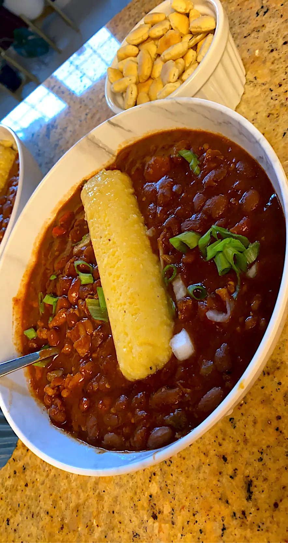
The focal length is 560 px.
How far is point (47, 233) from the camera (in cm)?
31.8
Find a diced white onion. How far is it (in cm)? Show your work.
Position in the image: (182, 345)
Endpoints: (181, 330), (184, 359)
Apparent size = √((184 - 181)² + (359 - 330)²) = 29 px
Actual size ≈ 1.3 cm
Distance = focal length · actual size / apparent size = 560 · 1.3 / 29 = 25.1 cm
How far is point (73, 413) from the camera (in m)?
0.268
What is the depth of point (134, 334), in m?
0.253
